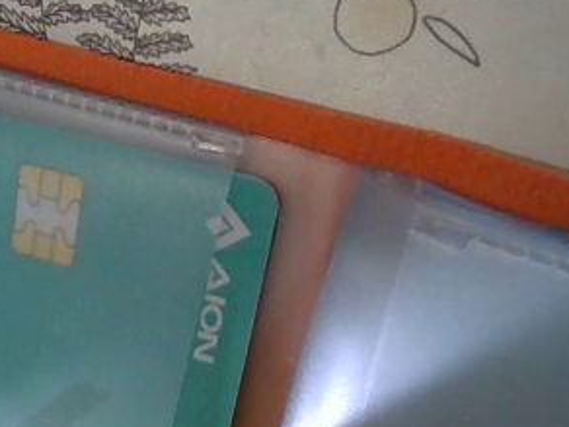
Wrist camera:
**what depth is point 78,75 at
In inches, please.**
3.7 in

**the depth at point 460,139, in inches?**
3.2 in

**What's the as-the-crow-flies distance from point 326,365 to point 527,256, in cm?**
2.4 cm

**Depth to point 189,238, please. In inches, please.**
3.4 in

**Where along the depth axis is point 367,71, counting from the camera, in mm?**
83 mm

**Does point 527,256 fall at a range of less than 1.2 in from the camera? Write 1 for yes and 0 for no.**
0

